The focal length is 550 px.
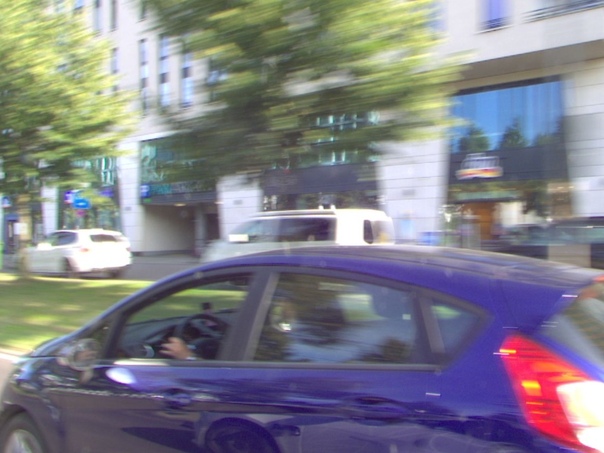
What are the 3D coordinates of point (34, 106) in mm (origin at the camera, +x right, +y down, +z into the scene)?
(-7025, -3041, 15591)

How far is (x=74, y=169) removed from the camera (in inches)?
648

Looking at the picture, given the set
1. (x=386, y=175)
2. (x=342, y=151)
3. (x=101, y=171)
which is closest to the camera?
(x=342, y=151)

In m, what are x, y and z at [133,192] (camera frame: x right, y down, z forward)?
(-10.42, -2.02, 35.95)

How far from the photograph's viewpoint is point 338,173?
2615 cm

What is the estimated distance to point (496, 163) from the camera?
21.3m

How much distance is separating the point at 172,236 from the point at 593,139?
1088 inches

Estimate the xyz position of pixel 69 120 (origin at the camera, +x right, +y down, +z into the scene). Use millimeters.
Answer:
(-6257, -2768, 15898)

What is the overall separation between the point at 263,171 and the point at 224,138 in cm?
186

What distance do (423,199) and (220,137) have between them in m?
15.5

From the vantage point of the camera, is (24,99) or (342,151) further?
(24,99)

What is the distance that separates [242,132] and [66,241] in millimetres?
12100

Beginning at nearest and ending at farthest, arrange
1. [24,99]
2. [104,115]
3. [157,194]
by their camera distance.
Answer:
[24,99] < [104,115] < [157,194]

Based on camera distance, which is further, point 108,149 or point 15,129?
point 108,149

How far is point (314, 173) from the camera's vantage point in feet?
88.8

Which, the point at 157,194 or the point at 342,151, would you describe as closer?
the point at 342,151

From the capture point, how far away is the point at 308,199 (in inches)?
1178

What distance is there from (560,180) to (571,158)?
374 mm

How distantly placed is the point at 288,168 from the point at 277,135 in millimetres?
1170

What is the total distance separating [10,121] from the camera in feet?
51.8

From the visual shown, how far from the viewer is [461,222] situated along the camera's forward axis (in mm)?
22595

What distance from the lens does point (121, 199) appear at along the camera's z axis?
1463 inches

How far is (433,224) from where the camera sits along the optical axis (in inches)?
899
